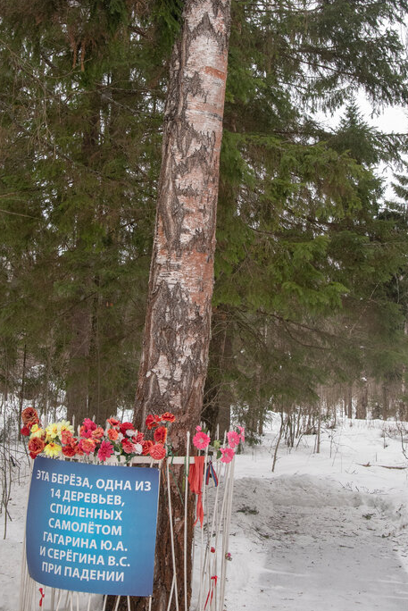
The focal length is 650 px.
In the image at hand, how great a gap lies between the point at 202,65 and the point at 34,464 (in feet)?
10.1

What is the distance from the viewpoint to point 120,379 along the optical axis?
9440 mm

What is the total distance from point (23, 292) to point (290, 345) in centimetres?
425

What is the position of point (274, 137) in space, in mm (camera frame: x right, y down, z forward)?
(986, -2353, 8859)

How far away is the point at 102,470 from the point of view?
3882 millimetres

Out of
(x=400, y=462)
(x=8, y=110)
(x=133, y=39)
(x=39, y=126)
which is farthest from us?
(x=400, y=462)

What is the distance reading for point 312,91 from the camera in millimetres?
11201

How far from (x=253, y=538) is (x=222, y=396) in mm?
2217

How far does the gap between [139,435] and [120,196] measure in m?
4.63

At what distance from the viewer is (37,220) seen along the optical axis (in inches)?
344

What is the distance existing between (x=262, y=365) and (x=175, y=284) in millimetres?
5701

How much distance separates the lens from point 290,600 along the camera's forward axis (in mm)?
6350

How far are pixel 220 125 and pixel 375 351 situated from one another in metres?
7.07

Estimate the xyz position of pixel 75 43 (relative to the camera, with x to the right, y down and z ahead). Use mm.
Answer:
(-1101, -2236, 5316)

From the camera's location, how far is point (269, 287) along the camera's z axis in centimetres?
873

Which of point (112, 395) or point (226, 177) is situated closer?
point (226, 177)

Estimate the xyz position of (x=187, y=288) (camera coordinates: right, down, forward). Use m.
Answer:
(-0.12, -0.13, 4.71)

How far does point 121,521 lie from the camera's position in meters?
3.87

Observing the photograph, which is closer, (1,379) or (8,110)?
(8,110)

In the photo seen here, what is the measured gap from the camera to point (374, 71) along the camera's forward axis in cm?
1031

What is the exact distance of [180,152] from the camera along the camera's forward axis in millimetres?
4813

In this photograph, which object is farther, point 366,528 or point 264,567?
point 366,528

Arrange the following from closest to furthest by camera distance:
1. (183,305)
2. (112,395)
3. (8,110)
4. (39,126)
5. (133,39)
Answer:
(183,305), (39,126), (8,110), (133,39), (112,395)
